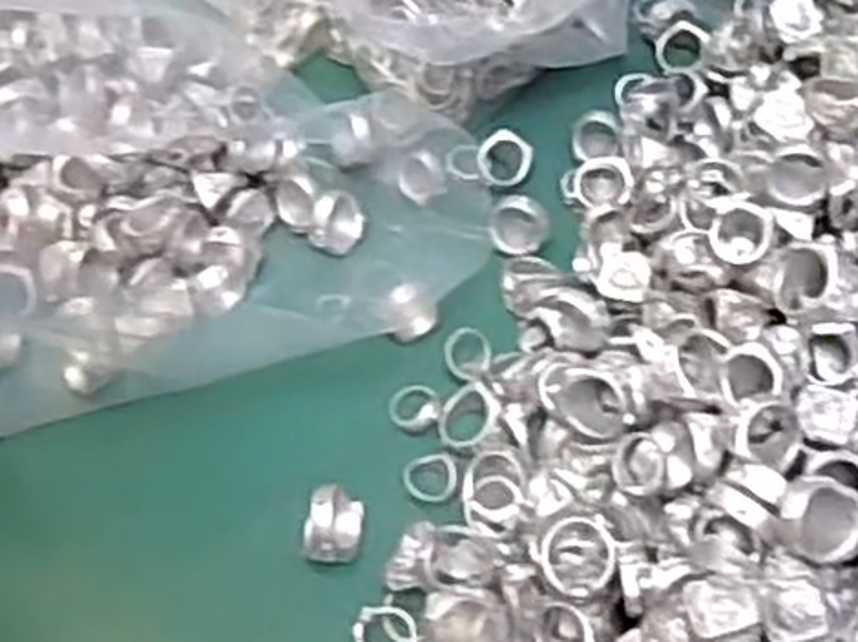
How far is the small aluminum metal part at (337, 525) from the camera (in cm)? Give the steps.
Endpoints: (333, 484), (333, 566)
Real size ≈ 3.1 cm
Size in the image = 566 - 484 = 82 px
Focal length ≈ 1210 px
Distance from the camera = focal length · real size / size in the image = 1210 · 3.1 / 82 = 45.7 cm
